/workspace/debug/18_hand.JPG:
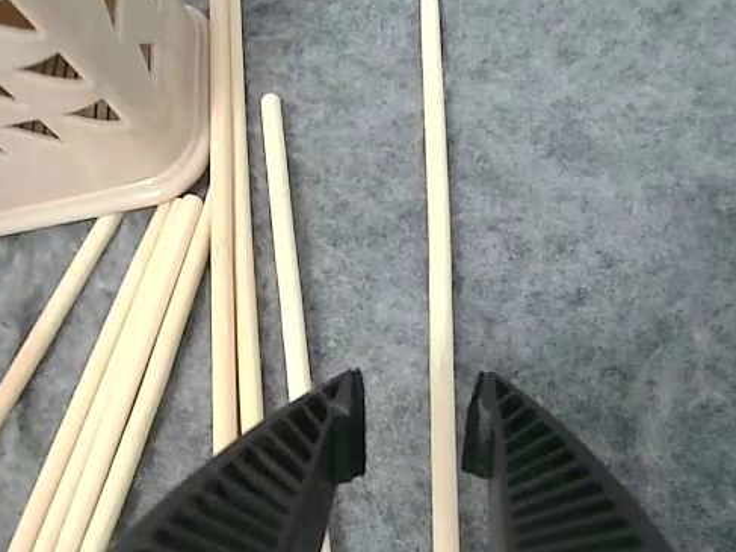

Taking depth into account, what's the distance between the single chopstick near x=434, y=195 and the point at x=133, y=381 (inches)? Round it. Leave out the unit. 4
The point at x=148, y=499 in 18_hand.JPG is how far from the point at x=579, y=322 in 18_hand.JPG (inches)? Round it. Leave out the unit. 5
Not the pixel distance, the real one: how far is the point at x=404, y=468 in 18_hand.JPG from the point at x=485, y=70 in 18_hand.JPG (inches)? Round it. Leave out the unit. 4
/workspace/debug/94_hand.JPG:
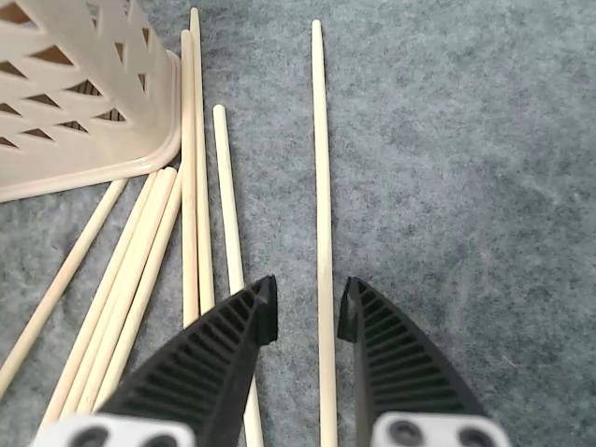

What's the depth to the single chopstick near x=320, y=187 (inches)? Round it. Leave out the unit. 7
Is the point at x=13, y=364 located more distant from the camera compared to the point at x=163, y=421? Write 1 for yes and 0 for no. 1
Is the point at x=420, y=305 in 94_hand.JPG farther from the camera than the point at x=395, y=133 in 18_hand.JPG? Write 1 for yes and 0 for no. 0
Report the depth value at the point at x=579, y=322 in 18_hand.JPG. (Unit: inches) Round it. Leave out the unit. 6
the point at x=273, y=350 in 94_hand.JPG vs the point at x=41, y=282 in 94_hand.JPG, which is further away point at x=41, y=282 in 94_hand.JPG
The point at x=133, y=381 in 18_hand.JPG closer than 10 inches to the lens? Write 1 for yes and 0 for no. 1
